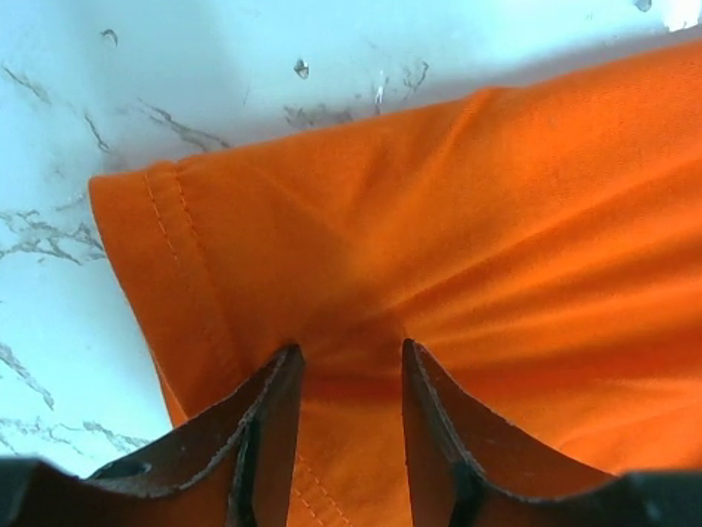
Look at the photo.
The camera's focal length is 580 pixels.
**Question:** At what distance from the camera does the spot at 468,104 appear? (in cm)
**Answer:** Approx. 13.2 cm

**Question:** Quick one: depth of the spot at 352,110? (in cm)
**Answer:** Approx. 13.1 cm

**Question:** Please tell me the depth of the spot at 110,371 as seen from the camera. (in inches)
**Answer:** Approx. 5.7 in

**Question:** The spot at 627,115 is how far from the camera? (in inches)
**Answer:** Approx. 5.4 in

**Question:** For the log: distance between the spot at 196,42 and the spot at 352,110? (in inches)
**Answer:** Approx. 1.4 in

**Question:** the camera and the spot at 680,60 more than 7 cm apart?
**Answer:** Yes

